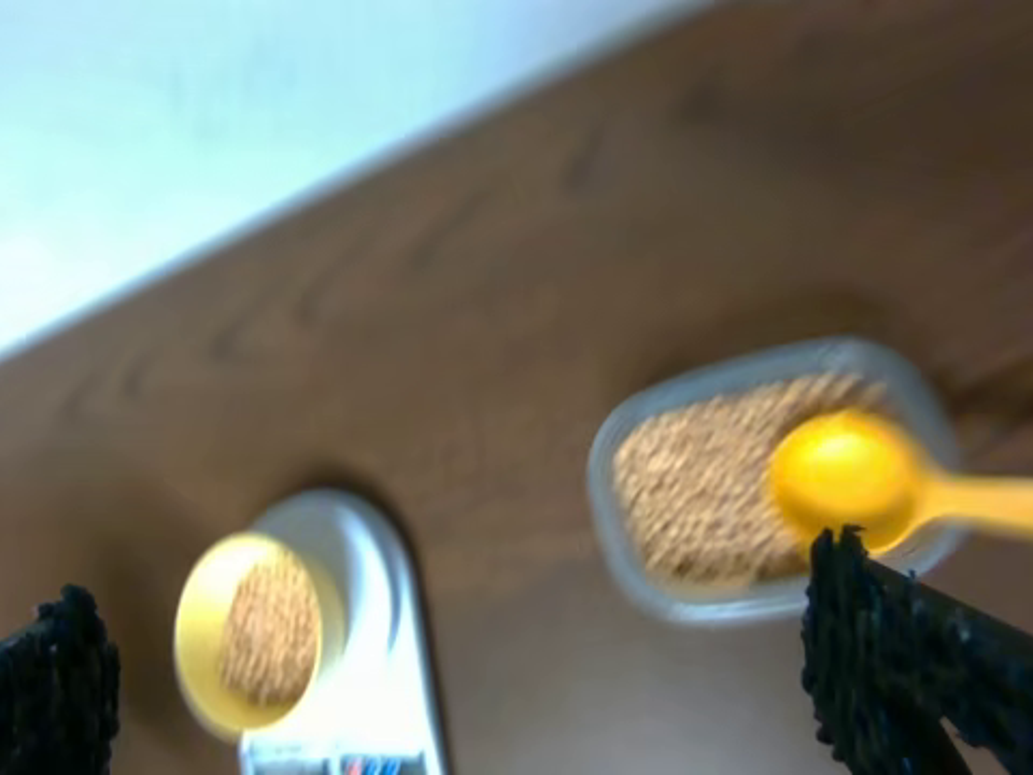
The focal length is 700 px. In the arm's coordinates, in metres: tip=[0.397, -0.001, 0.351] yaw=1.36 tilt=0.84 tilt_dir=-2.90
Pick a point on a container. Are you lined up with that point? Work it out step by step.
Container: at (685, 603)
Where the gripper would land if it went straight down: (684, 616)
Offset right in the image ≈ 0.001 m
Offset up in the image ≈ 0.005 m
Image right, in the arm's axes = (cos(yaw), sin(yaw)) = (cos(1.36), sin(1.36)) = (0.209, 0.978)
Image up, in the arm's axes = (-sin(yaw), cos(yaw)) = (-0.978, 0.209)
Move = offset right * image right + offset up * image up = 0.001 * (0.209, 0.978) + 0.005 * (-0.978, 0.209) = (-0.005, 0.002) m
Target = tip + move = (0.397, -0.001) + (-0.005, 0.002) = (0.392, 0.001) m
Distance to move = sqrt((-0.005)^2 + 0.002^2) = 0.005 m
Lined up (within 0.02 m)? 0.005 < 0.02, so yes
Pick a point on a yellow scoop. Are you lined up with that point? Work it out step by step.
Yellow scoop: at (853, 474)
Where the gripper would land if it went straight down: (684, 616)
Offset right in the image ≈ 0.082 m
Offset up in the image ≈ 0.065 m
Image right, in the arm's axes = (cos(yaw), sin(yaw)) = (cos(1.36), sin(1.36)) = (0.209, 0.978)
Image up, in the arm's axes = (-sin(yaw), cos(yaw)) = (-0.978, 0.209)
Move = offset right * image right + offset up * image up = 0.082 * (0.209, 0.978) + 0.065 * (-0.978, 0.209) = (-0.046, 0.094) m
Target = tip + move = (0.397, -0.001) + (-0.046, 0.094) = (0.351, 0.093) m
Distance to move = sqrt((-0.046)^2 + 0.094^2) = 0.105 m
Lined up (within 0.02 m)? 0.105 >= 0.02, so no
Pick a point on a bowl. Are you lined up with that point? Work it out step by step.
Bowl: at (227, 711)
Where the gripper would land if it went straight down: (684, 616)
Offset right in the image ≈ -0.284 m
Offset up in the image ≈ -0.064 m
Image right, in the arm's axes = (cos(yaw), sin(yaw)) = (cos(1.36), sin(1.36)) = (0.209, 0.978)
Image up, in the arm's axes = (-sin(yaw), cos(yaw)) = (-0.978, 0.209)
Move = offset right * image right + offset up * image up = -0.284 * (0.209, 0.978) + (-0.064) * (-0.978, 0.209) = (0.003, -0.291) m
Target = tip + move = (0.397, -0.001) + (0.003, -0.291) = (0.400, -0.292) m
Distance to move = sqrt(0.003^2 + (-0.291)^2) = 0.291 m
Lined up (within 0.02 m)? 0.291 >= 0.02, so no
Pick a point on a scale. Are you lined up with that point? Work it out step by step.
Scale: at (360, 730)
Where the gripper would land if it went straight down: (684, 616)
Offset right in the image ≈ -0.216 m
Offset up in the image ≈ -0.076 m
Image right, in the arm's axes = (cos(yaw), sin(yaw)) = (cos(1.36), sin(1.36)) = (0.209, 0.978)
Image up, in the arm's axes = (-sin(yaw), cos(yaw)) = (-0.978, 0.209)
Move = offset right * image right + offset up * image up = -0.216 * (0.209, 0.978) + (-0.076) * (-0.978, 0.209) = (0.029, -0.227) m
Target = tip + move = (0.397, -0.001) + (0.029, -0.227) = (0.426, -0.228) m
Distance to move = sqrt(0.029^2 + (-0.227)^2) = 0.229 m
Lined up (within 0.02 m)? 0.229 >= 0.02, so no
